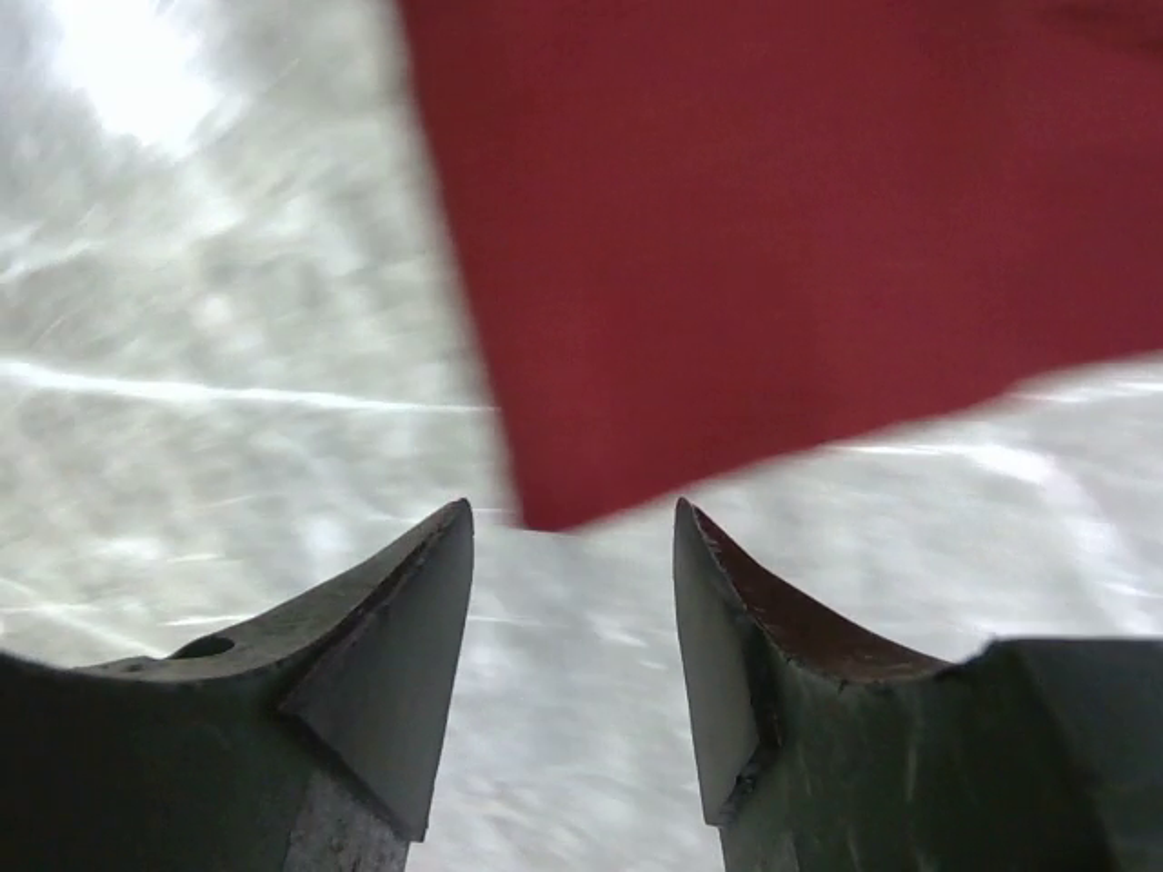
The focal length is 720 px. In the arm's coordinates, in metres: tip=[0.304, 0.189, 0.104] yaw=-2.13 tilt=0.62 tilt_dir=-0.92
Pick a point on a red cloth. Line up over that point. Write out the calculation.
Red cloth: at (760, 227)
Where the gripper would land: (516, 415)
Offset right in the image ≈ 0.078 m
Offset up in the image ≈ 0.058 m
Image right, in the arm's axes = (cos(yaw), sin(yaw)) = (cos(-2.13), sin(-2.13)) = (-0.531, -0.848)
Image up, in the arm's axes = (-sin(yaw), cos(yaw)) = (0.848, -0.531)
Move = offset right · image right + offset up · image up = 0.078 · (-0.531, -0.848) + 0.058 · (0.848, -0.531) = (0.008, -0.097) m
Target = tip + move = (0.304, 0.189) + (0.008, -0.097) = (0.312, 0.092) m
Length of the move = √(0.008² + (-0.097)²) = 0.097 m
Lined up to begin with (within 0.02 m)? 0.097 ≥ 0.02, so no
